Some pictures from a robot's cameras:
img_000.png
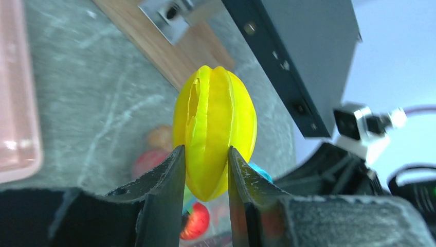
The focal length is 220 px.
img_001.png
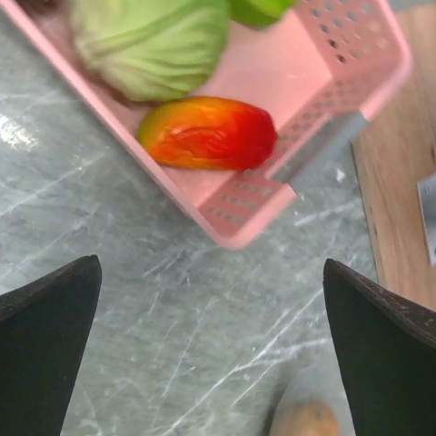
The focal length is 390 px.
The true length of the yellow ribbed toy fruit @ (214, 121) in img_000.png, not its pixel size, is 90 mm.
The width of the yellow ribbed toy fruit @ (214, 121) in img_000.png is 60 mm.
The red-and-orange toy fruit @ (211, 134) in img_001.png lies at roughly 272 mm from the camera.
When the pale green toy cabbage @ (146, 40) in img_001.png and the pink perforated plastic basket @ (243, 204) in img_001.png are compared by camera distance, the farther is the pink perforated plastic basket.
